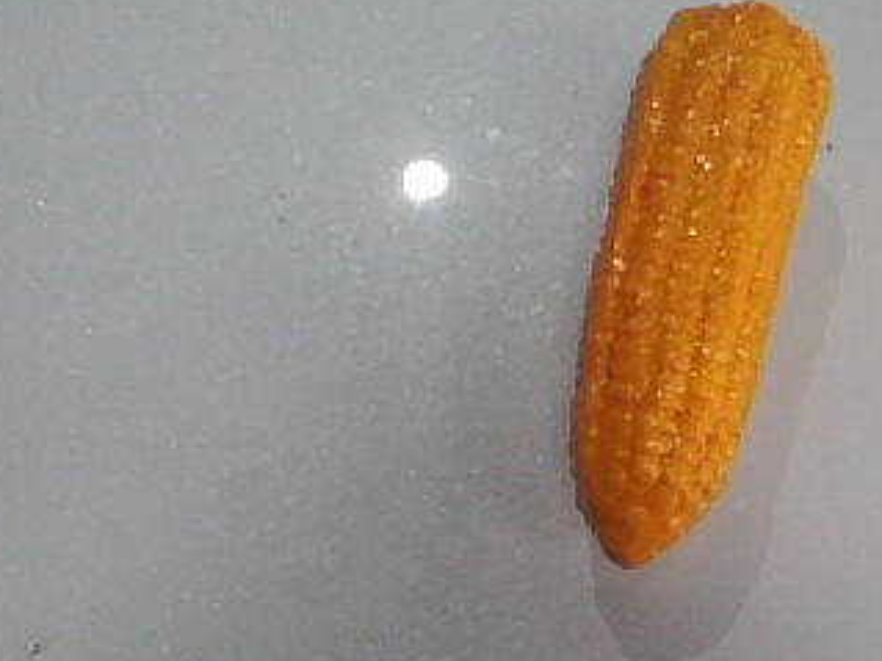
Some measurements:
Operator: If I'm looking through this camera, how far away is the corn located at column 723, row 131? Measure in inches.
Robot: 12.0 in.
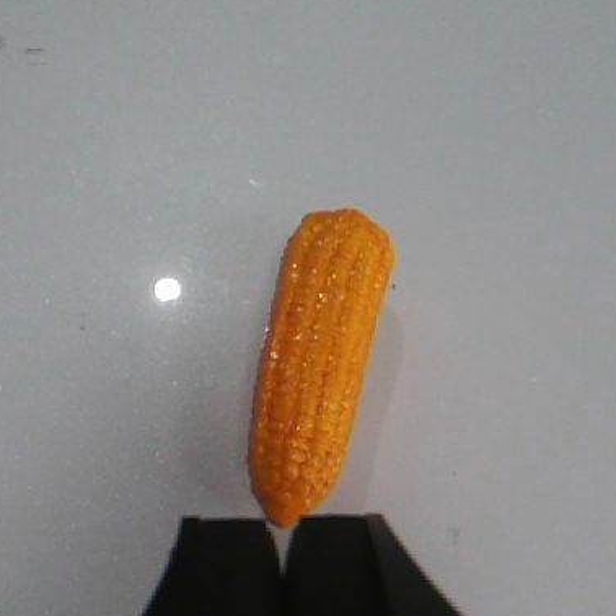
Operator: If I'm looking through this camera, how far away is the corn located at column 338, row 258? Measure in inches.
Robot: 12.8 in.
